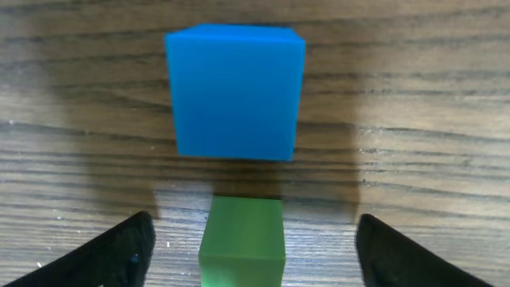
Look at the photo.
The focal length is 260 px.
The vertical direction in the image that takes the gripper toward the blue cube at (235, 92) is up.
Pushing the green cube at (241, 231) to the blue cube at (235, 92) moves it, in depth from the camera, closer
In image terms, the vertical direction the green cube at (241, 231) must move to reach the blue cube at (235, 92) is up.
